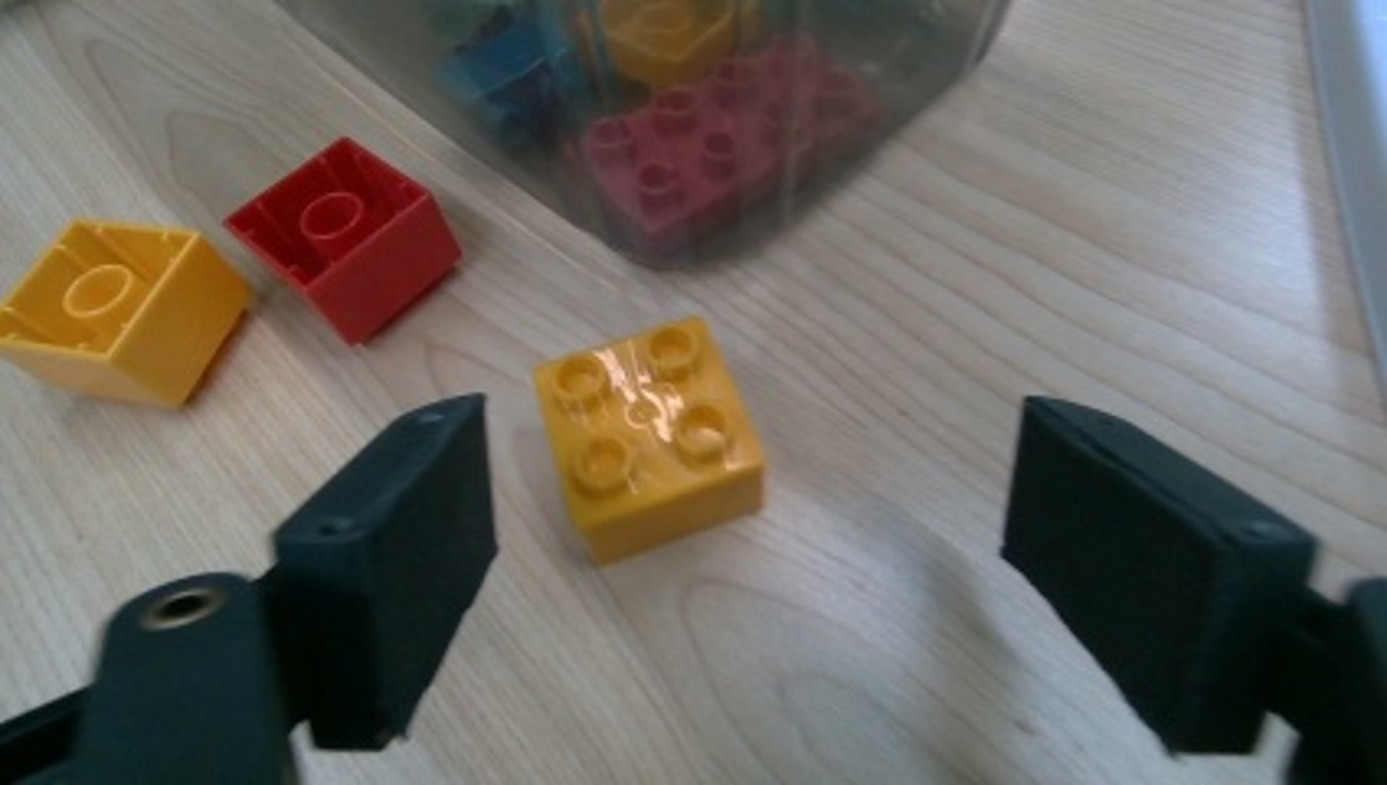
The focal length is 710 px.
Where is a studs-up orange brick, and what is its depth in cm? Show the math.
Position in the image: (652, 433)
Endpoints: (619, 343), (683, 535)
Size in the image = √((683 − 619)² + (535 − 343)²) = 202 px
True size ≈ 3.5 cm
Depth = focal length × true size ÷ size in the image = 710 × 3.5 ÷ 202 = 12.3 cm
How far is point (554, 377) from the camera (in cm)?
11.9
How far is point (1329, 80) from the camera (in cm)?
16.6
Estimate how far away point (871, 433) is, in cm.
13.2
